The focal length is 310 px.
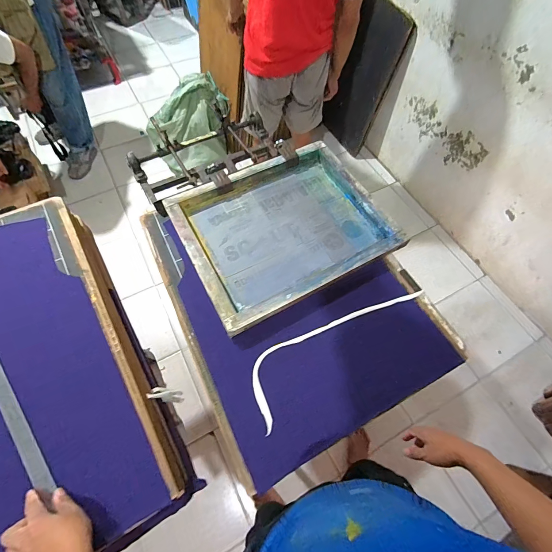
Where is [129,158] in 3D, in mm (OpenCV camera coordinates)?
(-498, -402, 1057)

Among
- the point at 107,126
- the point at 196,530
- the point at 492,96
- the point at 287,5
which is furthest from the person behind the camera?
the point at 107,126

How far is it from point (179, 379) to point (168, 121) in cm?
154.7

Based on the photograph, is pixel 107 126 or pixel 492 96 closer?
pixel 492 96

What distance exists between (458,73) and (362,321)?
4.780 feet

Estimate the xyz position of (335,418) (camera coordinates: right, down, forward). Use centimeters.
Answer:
(13.9, 33.4, 72.7)

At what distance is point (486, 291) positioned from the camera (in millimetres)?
1821

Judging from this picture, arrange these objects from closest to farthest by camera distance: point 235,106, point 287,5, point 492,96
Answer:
point 287,5, point 492,96, point 235,106

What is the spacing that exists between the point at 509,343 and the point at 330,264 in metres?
1.405

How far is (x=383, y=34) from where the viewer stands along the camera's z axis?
1724mm

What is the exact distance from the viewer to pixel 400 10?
5.225ft

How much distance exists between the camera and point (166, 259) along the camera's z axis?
0.882 metres

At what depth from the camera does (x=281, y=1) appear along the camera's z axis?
1.051 m

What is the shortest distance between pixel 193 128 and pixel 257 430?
6.069ft

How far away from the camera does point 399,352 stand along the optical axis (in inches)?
31.06

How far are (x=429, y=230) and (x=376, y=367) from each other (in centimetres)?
154.1

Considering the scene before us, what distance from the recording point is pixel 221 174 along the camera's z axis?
995mm

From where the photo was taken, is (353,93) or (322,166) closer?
(322,166)

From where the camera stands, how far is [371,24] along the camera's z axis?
68.54 inches

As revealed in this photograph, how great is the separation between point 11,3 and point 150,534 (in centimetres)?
228.8

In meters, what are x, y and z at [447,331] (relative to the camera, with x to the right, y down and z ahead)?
(0.448, 0.146, 0.809)

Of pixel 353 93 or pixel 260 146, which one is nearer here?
pixel 260 146

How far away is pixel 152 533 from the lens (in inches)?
46.87
